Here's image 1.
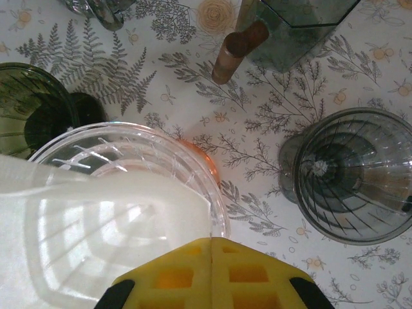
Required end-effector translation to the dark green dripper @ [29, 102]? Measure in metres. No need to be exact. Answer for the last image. left 0.17m / up 0.02m / forward 0.17m
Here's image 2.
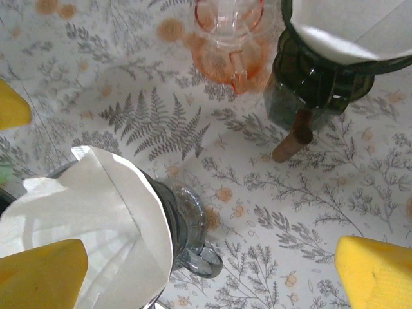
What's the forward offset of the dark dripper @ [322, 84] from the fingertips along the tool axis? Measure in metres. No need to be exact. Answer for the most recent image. 0.13m
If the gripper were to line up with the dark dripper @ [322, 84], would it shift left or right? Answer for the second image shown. right
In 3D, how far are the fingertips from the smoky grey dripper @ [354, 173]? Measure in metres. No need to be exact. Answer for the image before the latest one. 0.21m
